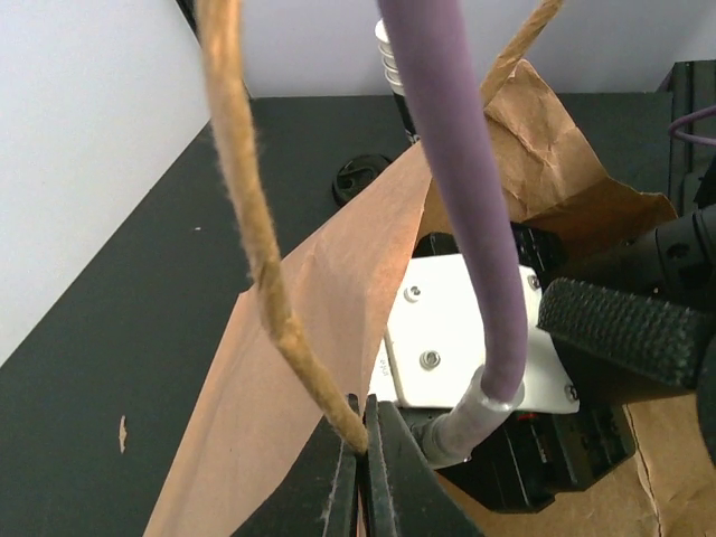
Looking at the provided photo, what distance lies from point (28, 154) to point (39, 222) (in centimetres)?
8.8

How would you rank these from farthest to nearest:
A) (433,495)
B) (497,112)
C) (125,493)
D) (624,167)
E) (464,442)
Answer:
(624,167) → (125,493) → (497,112) → (464,442) → (433,495)

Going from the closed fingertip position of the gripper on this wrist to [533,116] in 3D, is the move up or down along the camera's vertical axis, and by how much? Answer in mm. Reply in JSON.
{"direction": "up", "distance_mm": 96}

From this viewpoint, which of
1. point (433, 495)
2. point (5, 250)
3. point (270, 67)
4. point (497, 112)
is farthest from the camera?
point (270, 67)

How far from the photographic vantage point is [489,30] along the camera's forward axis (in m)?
0.604

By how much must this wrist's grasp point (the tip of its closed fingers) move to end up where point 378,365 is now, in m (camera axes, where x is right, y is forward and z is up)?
(0.005, 0.026, 0.007)

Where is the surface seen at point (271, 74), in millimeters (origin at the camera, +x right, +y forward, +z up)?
(-165, 818, 370)

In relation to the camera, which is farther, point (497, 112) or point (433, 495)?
point (497, 112)

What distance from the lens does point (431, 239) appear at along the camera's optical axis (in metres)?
0.185

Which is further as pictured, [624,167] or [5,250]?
[5,250]

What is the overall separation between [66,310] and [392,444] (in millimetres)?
659

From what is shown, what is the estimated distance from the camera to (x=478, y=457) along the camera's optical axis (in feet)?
0.542

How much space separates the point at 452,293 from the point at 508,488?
0.077 meters

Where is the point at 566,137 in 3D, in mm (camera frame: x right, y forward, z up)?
(85, 178, 55)

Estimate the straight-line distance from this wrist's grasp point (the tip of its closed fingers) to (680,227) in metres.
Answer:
0.115

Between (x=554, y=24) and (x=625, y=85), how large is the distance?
0.133m

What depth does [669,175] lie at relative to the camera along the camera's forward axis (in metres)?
0.459

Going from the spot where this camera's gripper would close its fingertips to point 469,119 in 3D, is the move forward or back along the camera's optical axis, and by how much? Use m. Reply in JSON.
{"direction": "back", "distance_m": 0.049}

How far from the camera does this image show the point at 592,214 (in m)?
0.199

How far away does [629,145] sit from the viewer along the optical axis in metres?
0.499

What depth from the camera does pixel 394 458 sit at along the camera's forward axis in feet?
0.213

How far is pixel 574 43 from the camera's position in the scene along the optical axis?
577mm

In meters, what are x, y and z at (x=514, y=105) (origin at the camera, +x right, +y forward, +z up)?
(0.062, 0.176, 0.067)

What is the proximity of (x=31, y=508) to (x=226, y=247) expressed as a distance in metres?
0.338

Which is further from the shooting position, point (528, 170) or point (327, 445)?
point (528, 170)

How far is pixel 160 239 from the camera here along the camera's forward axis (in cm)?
62.7

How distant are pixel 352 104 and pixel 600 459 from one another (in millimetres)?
650
